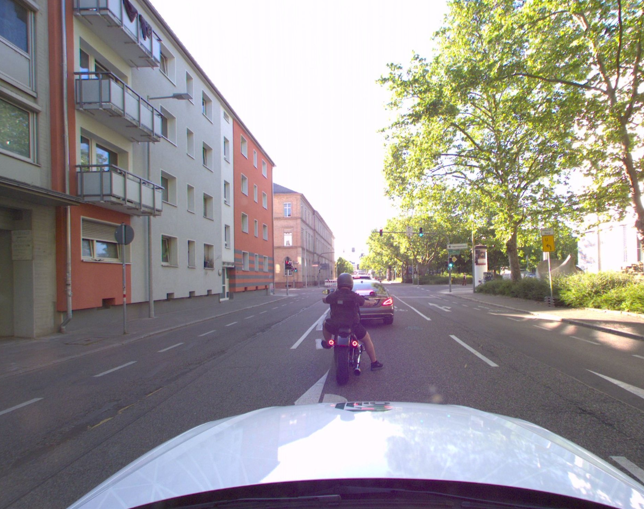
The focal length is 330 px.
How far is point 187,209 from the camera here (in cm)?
1748

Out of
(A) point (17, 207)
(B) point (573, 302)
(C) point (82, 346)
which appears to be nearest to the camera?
(C) point (82, 346)

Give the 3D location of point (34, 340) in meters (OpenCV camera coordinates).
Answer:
(-7.41, 2.24, 9.51)

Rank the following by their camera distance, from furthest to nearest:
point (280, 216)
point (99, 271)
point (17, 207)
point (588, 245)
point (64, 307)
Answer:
1. point (280, 216)
2. point (588, 245)
3. point (99, 271)
4. point (64, 307)
5. point (17, 207)

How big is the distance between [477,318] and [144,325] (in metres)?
11.4

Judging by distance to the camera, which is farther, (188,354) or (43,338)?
(43,338)

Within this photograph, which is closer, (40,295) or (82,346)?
(82,346)

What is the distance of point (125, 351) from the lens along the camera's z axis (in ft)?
26.5

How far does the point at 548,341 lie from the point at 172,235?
15040 mm

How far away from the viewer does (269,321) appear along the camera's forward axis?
12453 mm

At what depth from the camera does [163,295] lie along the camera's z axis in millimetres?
15035

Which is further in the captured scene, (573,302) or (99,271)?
(573,302)

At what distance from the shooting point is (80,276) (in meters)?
11.0

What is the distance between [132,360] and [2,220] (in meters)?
5.81

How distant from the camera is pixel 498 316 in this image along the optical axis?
11640mm

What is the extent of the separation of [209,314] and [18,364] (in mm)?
8278

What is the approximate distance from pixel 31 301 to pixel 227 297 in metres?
13.0

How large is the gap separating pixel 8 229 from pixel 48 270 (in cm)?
130

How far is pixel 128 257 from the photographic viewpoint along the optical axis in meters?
13.2

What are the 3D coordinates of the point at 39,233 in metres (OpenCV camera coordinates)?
(-7.53, -0.51, 10.03)

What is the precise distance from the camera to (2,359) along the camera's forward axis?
296 inches

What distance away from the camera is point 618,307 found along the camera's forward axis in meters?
10.4

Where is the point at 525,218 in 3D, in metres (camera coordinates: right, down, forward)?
(12.86, -2.23, 19.94)
